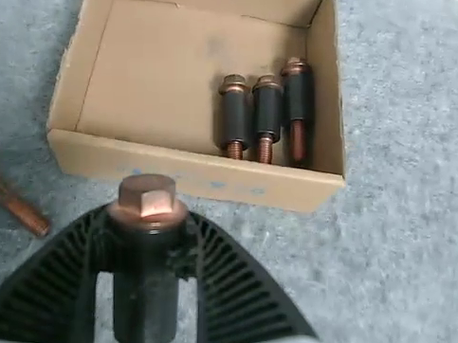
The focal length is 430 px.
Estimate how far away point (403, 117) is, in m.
0.297
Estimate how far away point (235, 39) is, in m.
0.315
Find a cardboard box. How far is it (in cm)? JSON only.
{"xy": [174, 18], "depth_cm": 31.9}
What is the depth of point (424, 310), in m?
0.237
